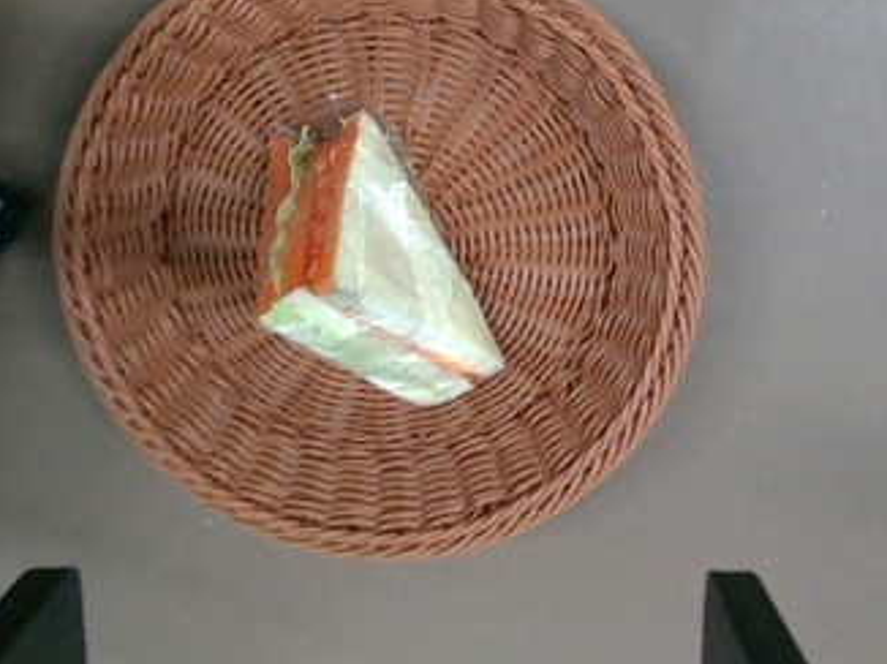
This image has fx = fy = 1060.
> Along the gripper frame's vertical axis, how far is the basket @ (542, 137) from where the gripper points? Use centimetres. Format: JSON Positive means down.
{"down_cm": -4.7}
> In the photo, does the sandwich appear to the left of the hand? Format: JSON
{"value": true}
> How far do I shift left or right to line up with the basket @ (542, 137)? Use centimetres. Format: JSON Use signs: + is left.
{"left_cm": -4.3}
